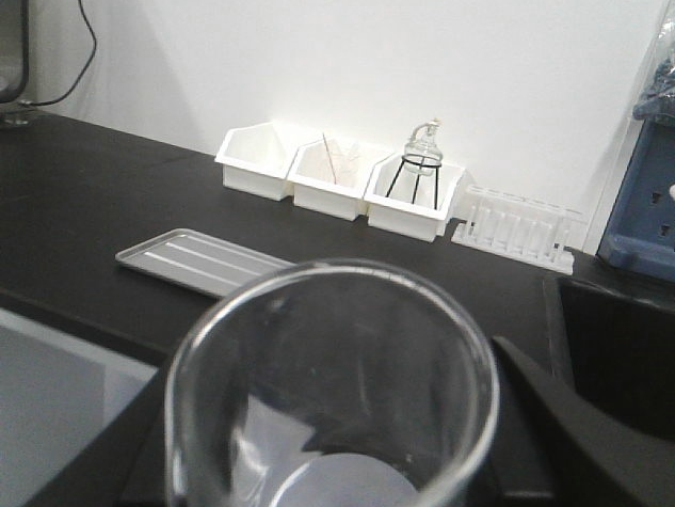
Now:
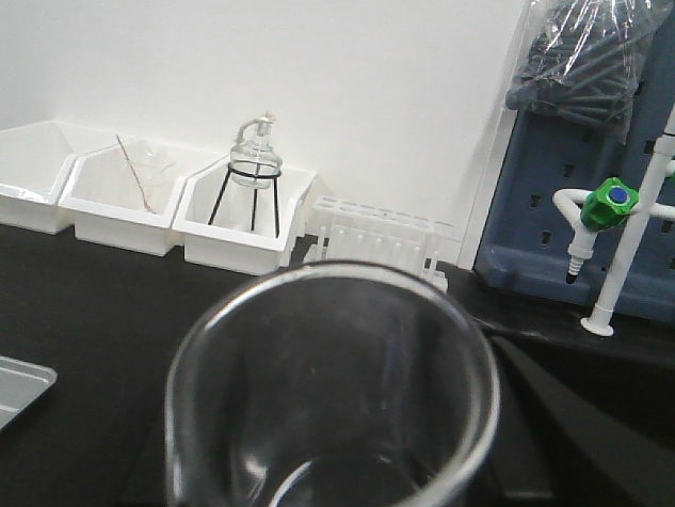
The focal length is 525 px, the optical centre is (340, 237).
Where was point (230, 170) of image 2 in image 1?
[404, 160]
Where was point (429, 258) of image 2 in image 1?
[557, 242]
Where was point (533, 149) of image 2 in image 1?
[656, 154]
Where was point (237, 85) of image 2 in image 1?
[409, 98]
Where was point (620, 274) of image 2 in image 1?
out of view
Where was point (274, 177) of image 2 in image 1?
[436, 167]
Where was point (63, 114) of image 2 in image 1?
[278, 118]
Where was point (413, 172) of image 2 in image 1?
[548, 170]
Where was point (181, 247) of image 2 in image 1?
[364, 215]
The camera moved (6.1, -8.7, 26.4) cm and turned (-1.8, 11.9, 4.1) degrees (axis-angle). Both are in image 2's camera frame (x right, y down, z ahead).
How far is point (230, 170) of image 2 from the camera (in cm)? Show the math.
Match in image 1: (404, 160)
Lens distortion: small
Corrected for the turn = (404, 160) rotated by (1.8, -11.9, -4.1) degrees = (288, 143)
Parallax in x = 288 - 230 = 58 px
Pixels from centre = 288 - 340 = -52 px
Depth = (focal length * move right - pixels from centre * move ahead) / parallax = (525 * 6.1 - (-52) * 26.4) / 58 = (3202.5 - (-1372.8)) / 58 = 4575.3 / 58 = 78.9 cm
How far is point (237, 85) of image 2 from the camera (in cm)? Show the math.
Match in image 1: (409, 98)
Lens distortion: small
Corrected for the turn = (409, 98) rotated by (1.8, -11.9, -4.1) degrees = (289, 80)
Parallax in x = 289 - 237 = 52 px
Pixels from centre = 289 - 340 = -51 px
Depth = (focal length * move right - pixels from centre * move ahead) / parallax = (525 * 6.1 - (-51) * 26.4) / 52 = (3202.5 - (-1346.4)) / 52 = 4548.9 / 52 = 87.5 cm
